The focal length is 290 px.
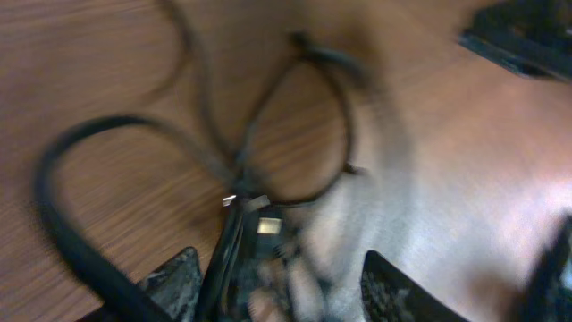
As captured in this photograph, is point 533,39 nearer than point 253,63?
Yes

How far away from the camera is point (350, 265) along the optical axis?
0.27m

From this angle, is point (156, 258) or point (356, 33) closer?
point (156, 258)

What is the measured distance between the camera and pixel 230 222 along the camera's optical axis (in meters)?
0.22

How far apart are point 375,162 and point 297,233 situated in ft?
0.39

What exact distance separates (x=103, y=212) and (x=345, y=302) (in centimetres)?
20.7

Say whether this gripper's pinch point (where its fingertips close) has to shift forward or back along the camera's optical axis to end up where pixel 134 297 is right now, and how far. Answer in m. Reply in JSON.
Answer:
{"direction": "back", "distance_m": 0.034}

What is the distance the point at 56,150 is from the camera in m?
0.18

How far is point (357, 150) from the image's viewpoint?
0.30m

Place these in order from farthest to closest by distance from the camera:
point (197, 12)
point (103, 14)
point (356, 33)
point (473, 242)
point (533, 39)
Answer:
point (473, 242) > point (356, 33) > point (197, 12) > point (103, 14) > point (533, 39)

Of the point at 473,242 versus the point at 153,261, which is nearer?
the point at 153,261

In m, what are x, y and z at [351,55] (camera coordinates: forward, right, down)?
(0.321, 0.072, -0.118)

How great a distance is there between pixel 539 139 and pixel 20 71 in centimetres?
68.1

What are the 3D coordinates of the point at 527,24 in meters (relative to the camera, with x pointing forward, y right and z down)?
(0.188, 0.158, -0.090)

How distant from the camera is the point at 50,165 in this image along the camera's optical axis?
17.9cm

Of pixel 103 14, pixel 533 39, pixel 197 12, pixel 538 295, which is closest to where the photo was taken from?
pixel 533 39

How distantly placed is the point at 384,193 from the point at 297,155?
0.357ft

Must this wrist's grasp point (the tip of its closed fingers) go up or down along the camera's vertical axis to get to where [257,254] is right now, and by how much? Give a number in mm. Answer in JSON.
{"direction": "down", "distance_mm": 38}

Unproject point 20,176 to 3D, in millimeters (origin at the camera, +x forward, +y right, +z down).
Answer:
(172, -159, 9)

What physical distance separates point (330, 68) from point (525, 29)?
0.16 meters

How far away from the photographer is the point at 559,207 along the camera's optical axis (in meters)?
0.48

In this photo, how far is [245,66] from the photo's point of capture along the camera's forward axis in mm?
257

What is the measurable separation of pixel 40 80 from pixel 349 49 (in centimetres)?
27.7

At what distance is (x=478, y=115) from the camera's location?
0.42 meters

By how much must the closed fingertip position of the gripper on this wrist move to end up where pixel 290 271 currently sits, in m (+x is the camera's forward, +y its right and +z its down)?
(0.142, 0.004, 0.056)

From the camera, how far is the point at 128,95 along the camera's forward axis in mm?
208

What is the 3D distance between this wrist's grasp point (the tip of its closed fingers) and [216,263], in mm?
131
